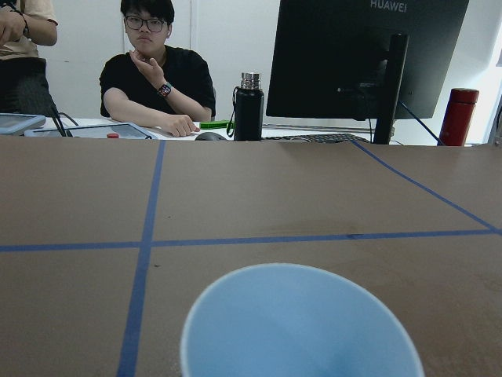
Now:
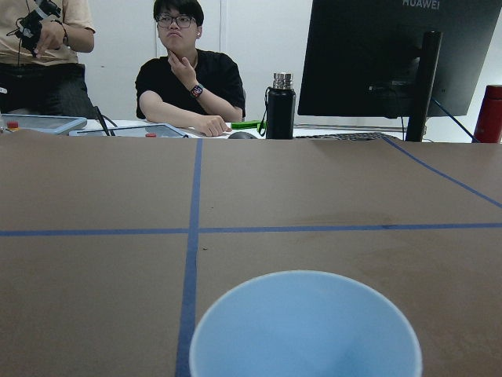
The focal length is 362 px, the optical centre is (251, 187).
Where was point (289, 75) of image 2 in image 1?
[257, 75]
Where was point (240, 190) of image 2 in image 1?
[201, 197]
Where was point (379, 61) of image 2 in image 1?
[347, 63]
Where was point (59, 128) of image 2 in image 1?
[13, 127]
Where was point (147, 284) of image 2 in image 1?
[87, 309]
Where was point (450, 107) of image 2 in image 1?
[417, 109]
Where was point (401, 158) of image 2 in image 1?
[369, 161]
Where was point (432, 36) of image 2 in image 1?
[399, 39]
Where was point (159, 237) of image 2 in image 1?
[107, 252]
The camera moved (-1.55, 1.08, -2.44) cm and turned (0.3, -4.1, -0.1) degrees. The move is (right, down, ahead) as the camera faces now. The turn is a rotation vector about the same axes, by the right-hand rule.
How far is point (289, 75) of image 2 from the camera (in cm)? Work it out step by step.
Same point in image 1: (257, 75)
Lens distortion: small
Corrected for the turn = (257, 75) rotated by (-0.3, 4.1, 0.1) degrees = (283, 77)
Shift in x = 283 - 289 = -6 px, too small to triangulate
Depth ~ 87.5 cm
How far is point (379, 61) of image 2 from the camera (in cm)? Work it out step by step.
Same point in image 1: (347, 63)
Lens distortion: small
Corrected for the turn = (347, 63) rotated by (-0.3, 4.1, 0.1) degrees = (375, 63)
Shift in x = 375 - 379 = -4 px, too small to triangulate
Depth ~ 85.6 cm
